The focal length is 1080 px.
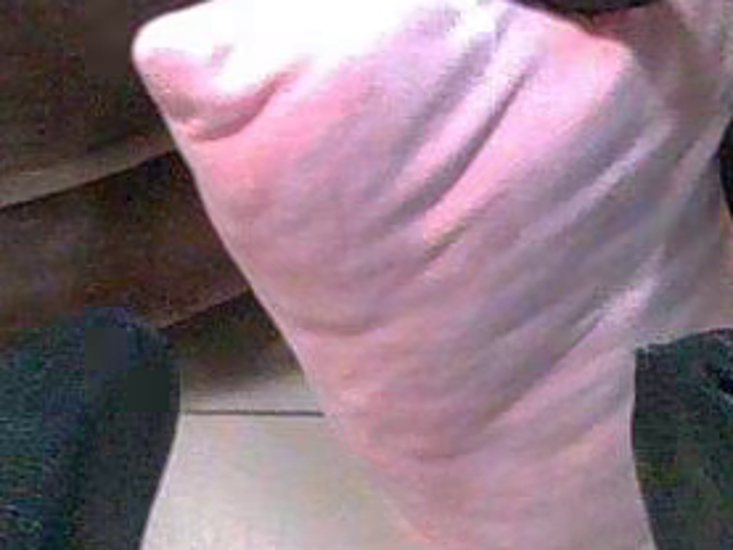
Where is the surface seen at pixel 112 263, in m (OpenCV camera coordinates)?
(-0.116, -0.006, 0.489)

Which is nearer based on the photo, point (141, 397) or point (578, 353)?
point (141, 397)

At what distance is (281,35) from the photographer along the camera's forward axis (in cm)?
28.4

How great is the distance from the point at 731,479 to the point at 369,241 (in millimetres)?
241

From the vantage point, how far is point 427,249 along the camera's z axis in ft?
1.07

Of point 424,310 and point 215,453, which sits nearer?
point 424,310

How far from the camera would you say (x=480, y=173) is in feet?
1.04

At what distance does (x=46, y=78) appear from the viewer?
1.240 feet

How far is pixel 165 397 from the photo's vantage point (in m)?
0.10

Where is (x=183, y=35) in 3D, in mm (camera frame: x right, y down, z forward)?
(-48, -62, 279)

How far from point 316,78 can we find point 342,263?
0.212ft

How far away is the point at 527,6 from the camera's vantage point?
1.036 ft

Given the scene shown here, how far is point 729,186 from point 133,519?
325 mm

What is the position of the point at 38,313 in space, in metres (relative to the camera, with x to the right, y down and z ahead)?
(-0.157, 0.018, 0.509)

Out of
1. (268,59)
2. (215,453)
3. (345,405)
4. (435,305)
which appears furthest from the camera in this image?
(215,453)

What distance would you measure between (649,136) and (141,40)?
0.15m

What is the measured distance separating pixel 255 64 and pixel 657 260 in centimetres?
15.8

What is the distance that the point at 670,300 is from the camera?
1.218 ft

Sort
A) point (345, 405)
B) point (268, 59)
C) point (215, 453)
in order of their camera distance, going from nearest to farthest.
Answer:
point (268, 59), point (345, 405), point (215, 453)

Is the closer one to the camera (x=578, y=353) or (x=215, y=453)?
(x=578, y=353)

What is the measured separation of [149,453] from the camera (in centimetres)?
9.1

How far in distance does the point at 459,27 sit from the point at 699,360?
0.22 m

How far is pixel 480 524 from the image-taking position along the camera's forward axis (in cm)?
44.4
